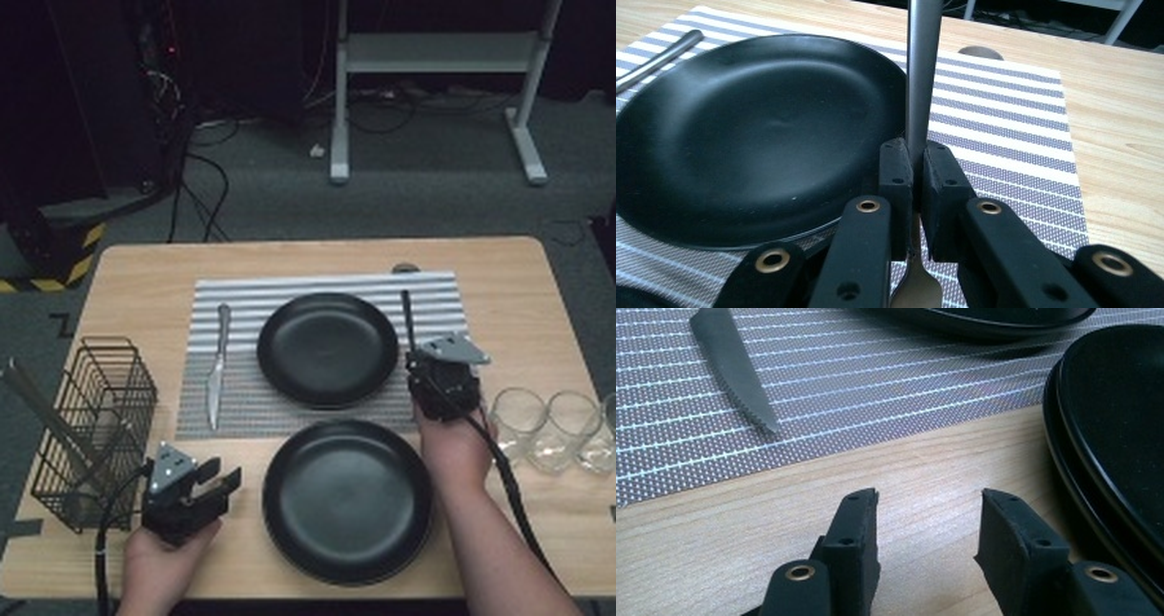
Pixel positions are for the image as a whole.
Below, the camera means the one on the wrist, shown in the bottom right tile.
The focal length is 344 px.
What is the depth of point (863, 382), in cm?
17.5
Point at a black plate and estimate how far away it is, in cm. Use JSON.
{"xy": [1144, 442], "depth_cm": 15.5}
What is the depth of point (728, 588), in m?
0.104
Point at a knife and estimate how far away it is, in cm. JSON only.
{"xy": [730, 368], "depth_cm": 15.5}
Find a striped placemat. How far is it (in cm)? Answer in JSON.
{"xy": [877, 395], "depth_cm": 17.0}
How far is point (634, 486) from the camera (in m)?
0.118
